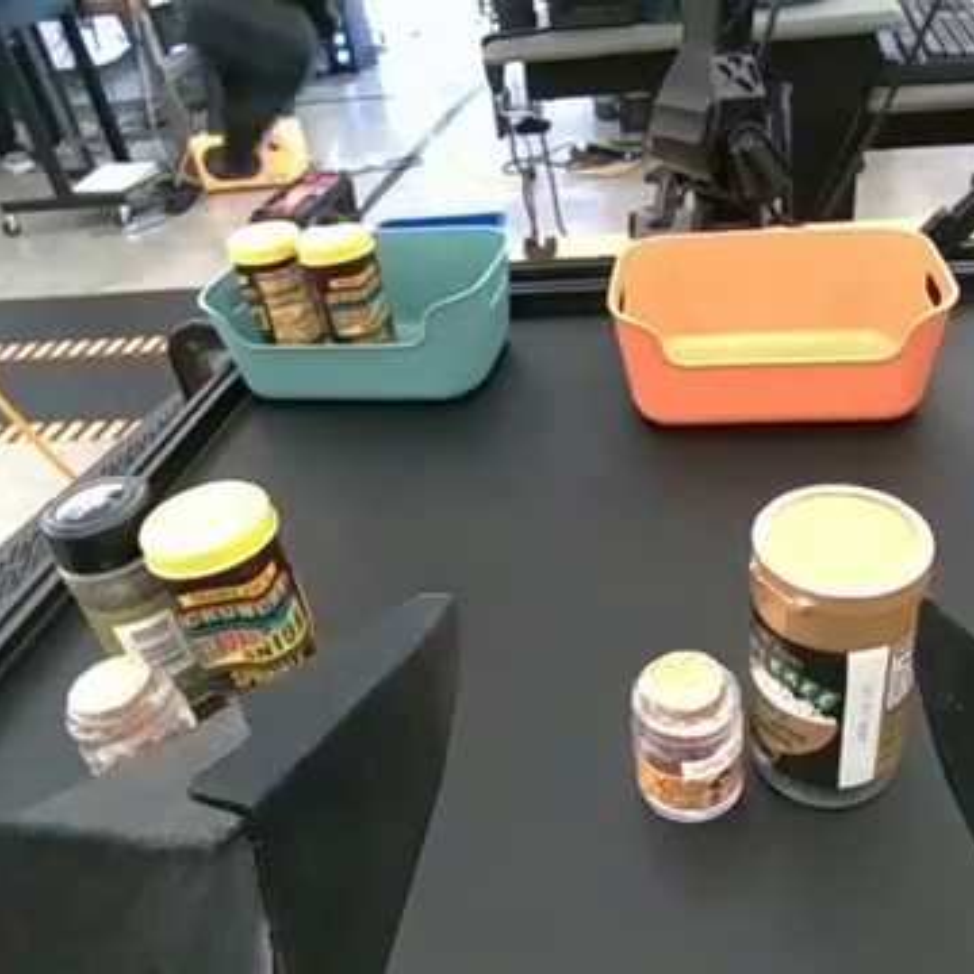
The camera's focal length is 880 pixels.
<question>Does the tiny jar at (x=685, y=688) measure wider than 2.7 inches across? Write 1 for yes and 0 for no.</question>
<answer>0</answer>
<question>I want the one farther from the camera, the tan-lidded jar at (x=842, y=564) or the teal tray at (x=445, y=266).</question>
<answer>the teal tray</answer>
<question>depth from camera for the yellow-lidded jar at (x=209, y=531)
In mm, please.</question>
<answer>336 millimeters</answer>
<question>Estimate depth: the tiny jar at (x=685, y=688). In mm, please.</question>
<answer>313 millimeters</answer>
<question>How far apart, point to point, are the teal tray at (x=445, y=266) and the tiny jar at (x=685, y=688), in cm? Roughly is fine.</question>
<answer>48 centimeters</answer>
